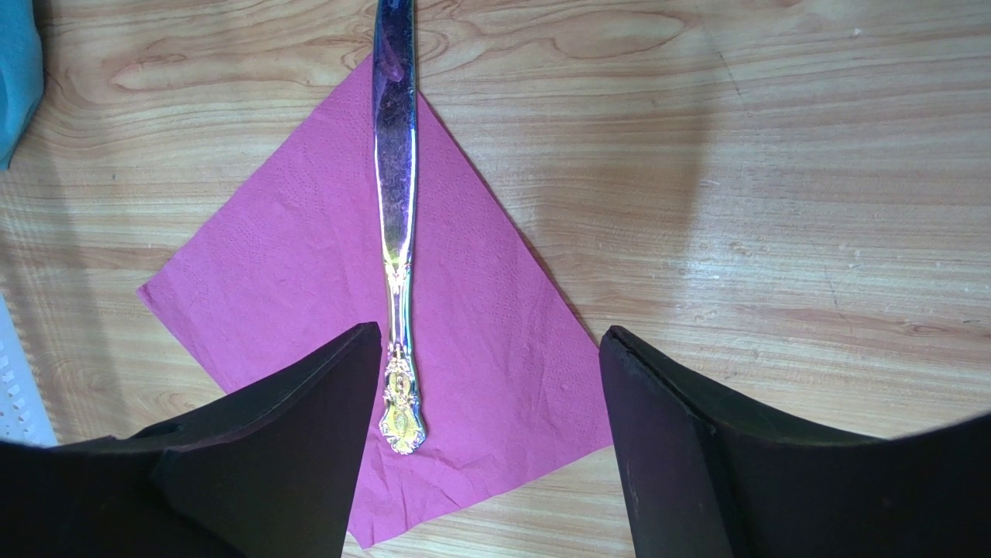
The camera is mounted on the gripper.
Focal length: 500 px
forward distance from the jaw tips along the tool axis to the knife handle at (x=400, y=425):
25 mm
fingertip plane to the napkin at (x=273, y=280):
79 mm
L/R offset from the fingertips to the knife handle:
46 mm left
the napkin at (x=273, y=280) lateral offset relative to the gripper:
110 mm left
